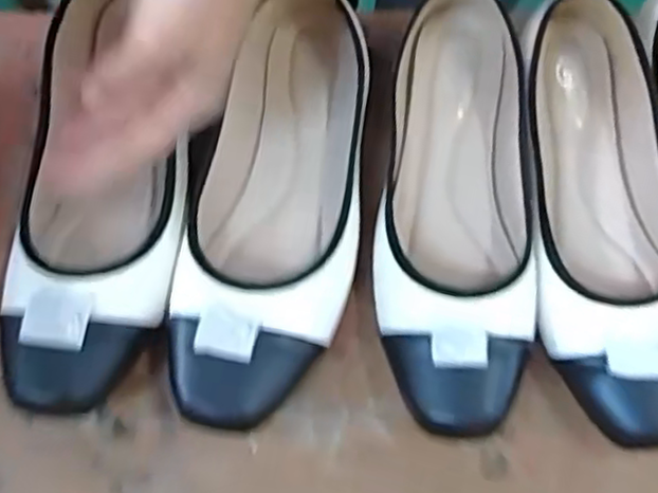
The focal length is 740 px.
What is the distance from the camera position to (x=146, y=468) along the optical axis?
39.1 centimetres

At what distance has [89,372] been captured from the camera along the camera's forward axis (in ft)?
1.241

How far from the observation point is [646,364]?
34.6 cm

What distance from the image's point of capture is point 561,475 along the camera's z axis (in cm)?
37.2

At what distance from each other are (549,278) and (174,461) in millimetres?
211

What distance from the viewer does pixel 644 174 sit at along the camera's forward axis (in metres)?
0.397

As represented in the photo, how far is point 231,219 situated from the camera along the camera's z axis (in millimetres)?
412

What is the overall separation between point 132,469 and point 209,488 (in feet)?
0.133

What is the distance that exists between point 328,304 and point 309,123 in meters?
0.107

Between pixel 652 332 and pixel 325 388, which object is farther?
pixel 325 388

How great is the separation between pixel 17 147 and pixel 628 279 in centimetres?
36.0

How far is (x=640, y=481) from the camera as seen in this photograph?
36.6cm

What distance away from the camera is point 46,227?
41.8 centimetres

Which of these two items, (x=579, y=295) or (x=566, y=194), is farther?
(x=566, y=194)

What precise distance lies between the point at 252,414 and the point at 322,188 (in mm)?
125

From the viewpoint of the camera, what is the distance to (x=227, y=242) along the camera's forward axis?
1.344 feet

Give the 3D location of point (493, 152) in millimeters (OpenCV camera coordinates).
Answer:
(93, -53, 409)

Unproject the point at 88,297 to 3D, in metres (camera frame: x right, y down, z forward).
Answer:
(-0.116, 0.024, 0.374)

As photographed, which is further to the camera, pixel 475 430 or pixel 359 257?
pixel 359 257

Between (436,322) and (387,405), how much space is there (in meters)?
0.059

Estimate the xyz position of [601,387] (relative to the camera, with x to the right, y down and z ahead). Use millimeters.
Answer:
(133, 69, 356)
